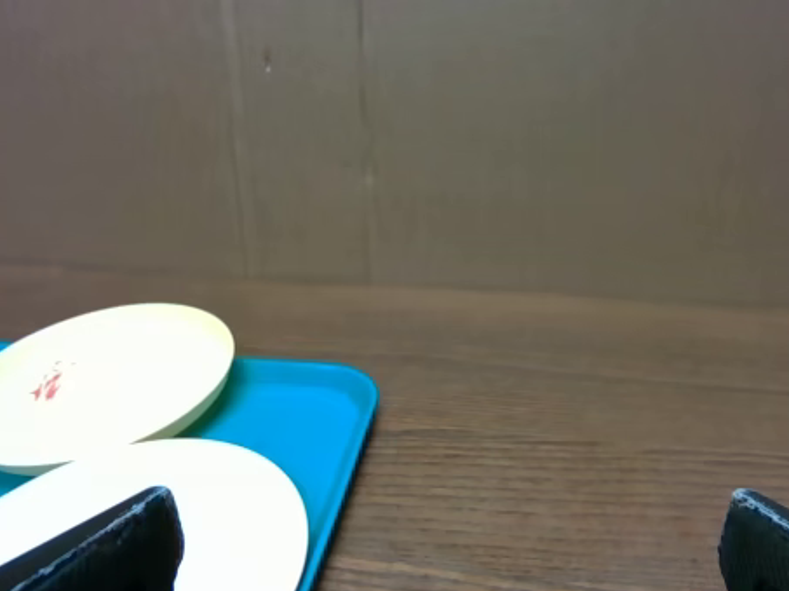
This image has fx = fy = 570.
Is the white plate at (x=110, y=377) lost if only the right half of the frame is kept?
yes
Counting pixel columns from the left edge, does the white plate at (x=110, y=377) come before the middle column?
yes
